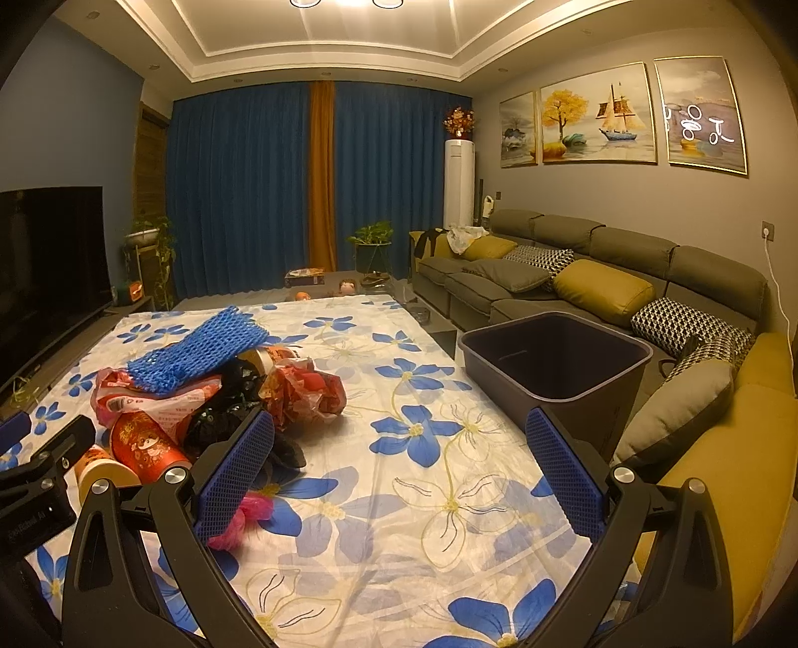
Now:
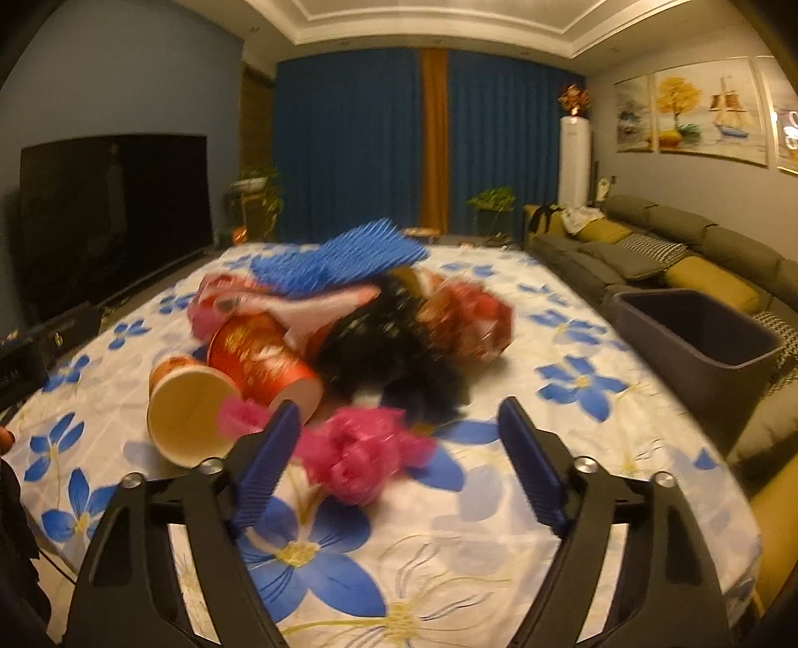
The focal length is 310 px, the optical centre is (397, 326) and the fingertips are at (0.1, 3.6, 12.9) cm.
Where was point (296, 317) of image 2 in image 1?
[163, 413]
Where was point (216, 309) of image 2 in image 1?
[109, 407]
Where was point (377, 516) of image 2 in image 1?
[241, 556]
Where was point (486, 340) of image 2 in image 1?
[316, 410]
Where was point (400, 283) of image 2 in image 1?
[245, 366]
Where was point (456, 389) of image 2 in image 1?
[290, 455]
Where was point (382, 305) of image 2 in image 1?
[230, 390]
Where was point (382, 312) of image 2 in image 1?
[231, 396]
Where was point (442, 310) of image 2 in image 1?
[273, 391]
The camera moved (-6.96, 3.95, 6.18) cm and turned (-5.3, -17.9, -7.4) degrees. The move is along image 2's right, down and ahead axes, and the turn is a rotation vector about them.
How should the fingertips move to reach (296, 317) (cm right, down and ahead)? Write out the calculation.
Same point in image 1: (163, 413)
Lens distortion: too large to triangulate
Estimated depth ≈ 20.8 cm
Right of the camera ≈ -7.0 cm
Down from the camera ≈ -0.7 cm
Offset = (right, down, depth) - fingertips = (-7.0, -0.7, 20.8) - (0.1, 3.6, 12.9) = (-7.1, -4.3, 7.9) cm
Would closing now pinch that exact spot? no
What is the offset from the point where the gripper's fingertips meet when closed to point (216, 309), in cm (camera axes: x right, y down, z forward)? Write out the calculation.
Same point in image 1: (109, 407)
Lens distortion: too large to triangulate
Estimated depth ≈ 21.5 cm
Right of the camera ≈ -14.3 cm
Down from the camera ≈ -1.4 cm
Offset = (right, down, depth) - fingertips = (-14.3, -1.4, 21.5) - (0.1, 3.6, 12.9) = (-14.4, -5.0, 8.6) cm
Would closing now pinch that exact spot? no
